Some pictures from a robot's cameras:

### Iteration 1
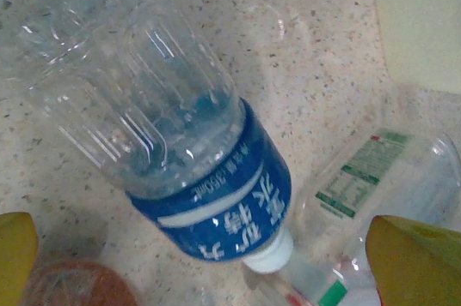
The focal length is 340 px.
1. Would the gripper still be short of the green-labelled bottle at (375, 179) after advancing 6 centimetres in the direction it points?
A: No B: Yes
B
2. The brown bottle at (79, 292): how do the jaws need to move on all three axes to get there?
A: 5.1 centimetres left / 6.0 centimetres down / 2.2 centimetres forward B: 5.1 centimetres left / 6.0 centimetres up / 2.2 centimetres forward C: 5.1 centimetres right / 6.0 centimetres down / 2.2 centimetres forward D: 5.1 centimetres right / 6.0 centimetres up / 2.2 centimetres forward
A

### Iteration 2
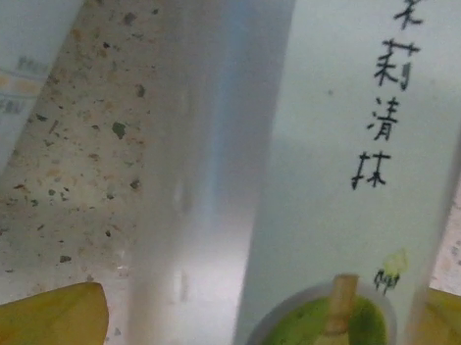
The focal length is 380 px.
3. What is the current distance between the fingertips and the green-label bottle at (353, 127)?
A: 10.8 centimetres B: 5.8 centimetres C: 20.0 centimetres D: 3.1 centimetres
B
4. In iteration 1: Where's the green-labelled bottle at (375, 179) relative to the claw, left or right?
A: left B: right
B
